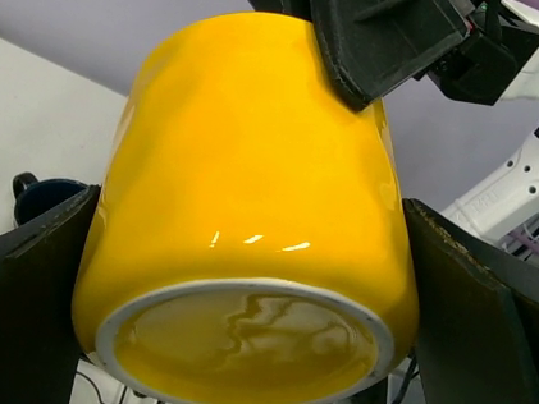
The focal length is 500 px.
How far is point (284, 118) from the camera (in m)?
0.116
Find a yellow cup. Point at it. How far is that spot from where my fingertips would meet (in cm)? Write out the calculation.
Where the fingertips would meet: pixel (253, 206), depth ≈ 14.9 cm
Yellow cup: pixel (245, 284), depth ≈ 9.1 cm
Forward = object depth - fingertip depth = 9.1 - 14.9 = -5.8 cm
Right of the fingertips ≈ 0.1 cm
Down from the fingertips ≈ 0.7 cm
Distance = √(forward² + right² + down²) = √((-5.8)² + 0.1² + 0.7²) = 5.8 cm
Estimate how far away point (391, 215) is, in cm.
11.4
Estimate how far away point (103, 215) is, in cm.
11.4
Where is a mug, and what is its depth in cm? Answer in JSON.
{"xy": [37, 197], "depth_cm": 53.6}
